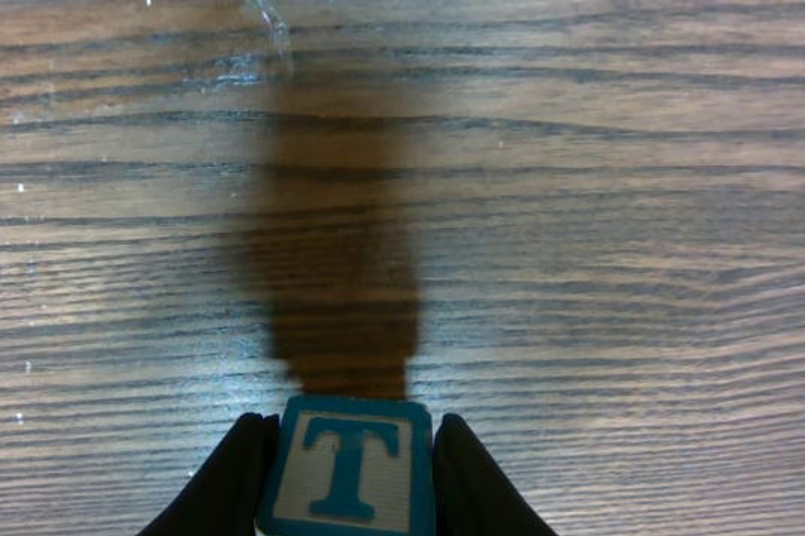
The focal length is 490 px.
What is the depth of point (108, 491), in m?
0.123
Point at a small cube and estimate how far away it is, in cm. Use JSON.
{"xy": [347, 482], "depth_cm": 7.9}
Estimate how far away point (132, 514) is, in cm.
12.6
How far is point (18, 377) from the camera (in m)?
0.109
